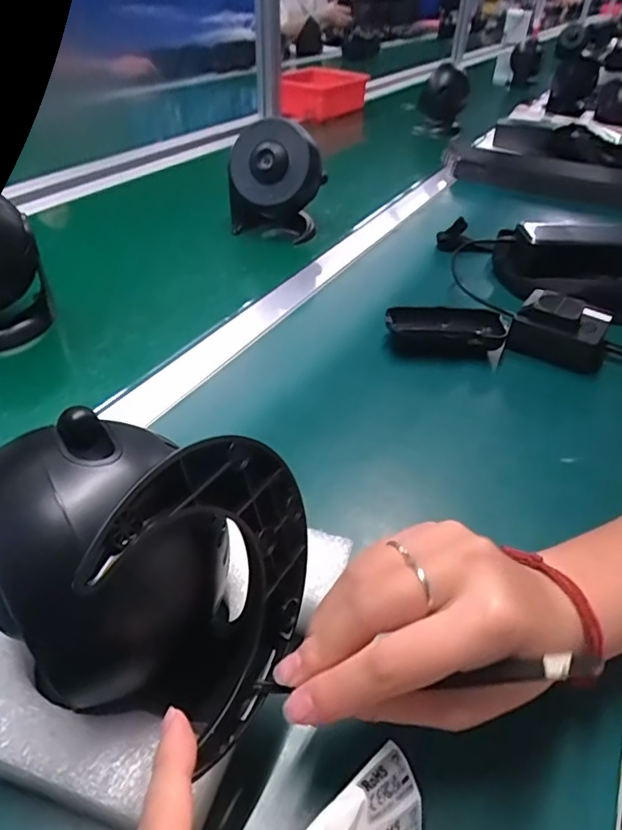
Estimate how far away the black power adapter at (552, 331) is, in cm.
50.3
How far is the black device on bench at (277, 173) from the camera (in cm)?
68.6
